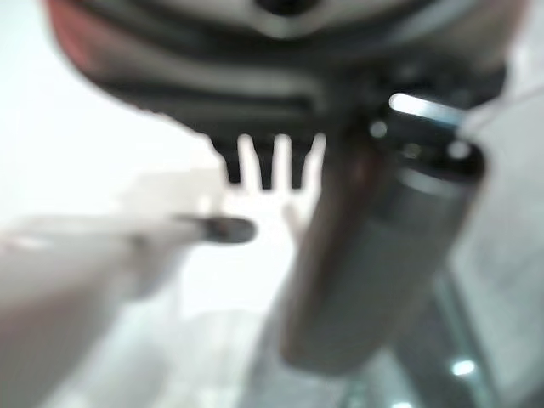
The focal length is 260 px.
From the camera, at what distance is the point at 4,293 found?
4.47 inches

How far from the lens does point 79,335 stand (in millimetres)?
144

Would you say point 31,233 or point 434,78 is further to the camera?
point 31,233

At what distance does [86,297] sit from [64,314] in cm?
1.3

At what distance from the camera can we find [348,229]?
5.5cm

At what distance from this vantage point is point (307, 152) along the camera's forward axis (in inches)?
5.98

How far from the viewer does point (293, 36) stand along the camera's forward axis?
0.132ft

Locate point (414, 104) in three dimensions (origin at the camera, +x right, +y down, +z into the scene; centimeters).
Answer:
(2.5, -2.1, 4.8)

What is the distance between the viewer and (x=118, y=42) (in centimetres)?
4.1

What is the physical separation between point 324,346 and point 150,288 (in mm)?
178

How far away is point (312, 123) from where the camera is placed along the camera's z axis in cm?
5.7

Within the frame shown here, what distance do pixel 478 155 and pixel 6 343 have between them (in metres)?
0.17

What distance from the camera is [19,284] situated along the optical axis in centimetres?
12.5

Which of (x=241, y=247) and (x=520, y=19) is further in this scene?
(x=241, y=247)

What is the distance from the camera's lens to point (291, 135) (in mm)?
63

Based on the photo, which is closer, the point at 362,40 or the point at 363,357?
the point at 362,40

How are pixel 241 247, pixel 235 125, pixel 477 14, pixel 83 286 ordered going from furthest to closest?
1. pixel 241 247
2. pixel 83 286
3. pixel 235 125
4. pixel 477 14

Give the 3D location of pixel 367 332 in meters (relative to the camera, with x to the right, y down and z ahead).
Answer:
(0.023, 0.033, 0.072)

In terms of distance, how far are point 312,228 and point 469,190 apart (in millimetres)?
35

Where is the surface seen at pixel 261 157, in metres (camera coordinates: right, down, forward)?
(-0.014, -0.036, 0.165)

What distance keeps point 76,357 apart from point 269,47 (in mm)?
181

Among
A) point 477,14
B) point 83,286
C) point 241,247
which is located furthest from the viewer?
point 241,247

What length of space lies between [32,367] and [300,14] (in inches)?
6.27
